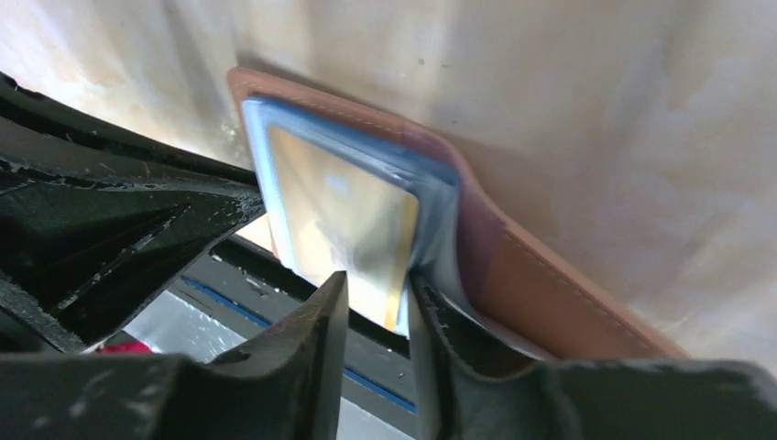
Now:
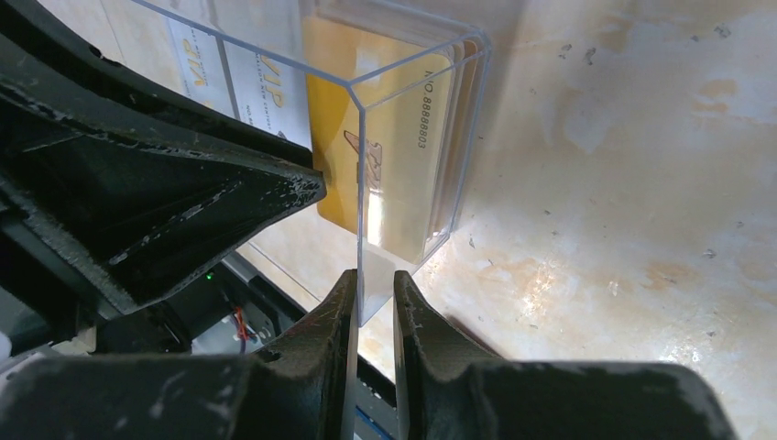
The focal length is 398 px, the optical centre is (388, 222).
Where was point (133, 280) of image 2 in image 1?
moved
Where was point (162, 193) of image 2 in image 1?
moved
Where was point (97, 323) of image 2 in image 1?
moved
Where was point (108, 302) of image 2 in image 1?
moved
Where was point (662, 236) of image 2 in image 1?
out of view
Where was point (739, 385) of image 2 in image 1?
out of view
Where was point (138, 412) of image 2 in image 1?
on the gripper
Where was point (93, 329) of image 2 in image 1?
moved
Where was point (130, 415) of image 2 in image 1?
on the gripper
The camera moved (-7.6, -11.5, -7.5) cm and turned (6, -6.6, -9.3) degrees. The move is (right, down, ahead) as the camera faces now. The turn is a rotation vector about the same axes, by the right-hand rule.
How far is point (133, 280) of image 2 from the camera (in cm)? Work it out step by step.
Same point in image 1: it moved, so can't triangulate
Estimated depth ≈ 12.8 cm
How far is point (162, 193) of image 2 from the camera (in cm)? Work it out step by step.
Same point in image 1: it moved, so can't triangulate
Estimated depth ≈ 12.5 cm
